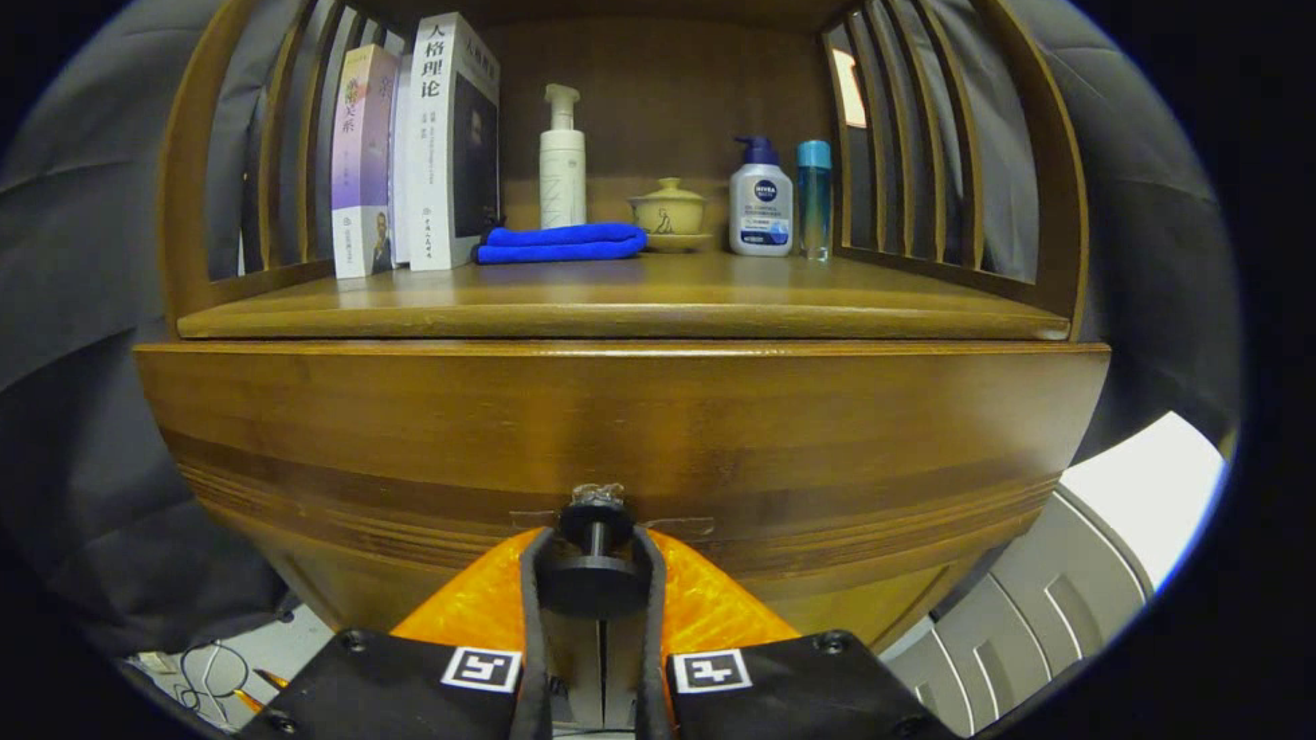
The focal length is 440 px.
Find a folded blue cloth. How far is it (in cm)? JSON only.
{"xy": [561, 243], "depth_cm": 32.7}
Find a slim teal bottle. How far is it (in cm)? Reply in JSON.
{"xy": [814, 195], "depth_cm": 36.4}
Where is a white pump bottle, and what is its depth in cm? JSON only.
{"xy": [561, 164], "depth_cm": 35.0}
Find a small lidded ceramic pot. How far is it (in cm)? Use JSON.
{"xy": [669, 211], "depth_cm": 37.0}
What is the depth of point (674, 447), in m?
0.146
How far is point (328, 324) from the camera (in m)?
0.150
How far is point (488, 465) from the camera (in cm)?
15.3
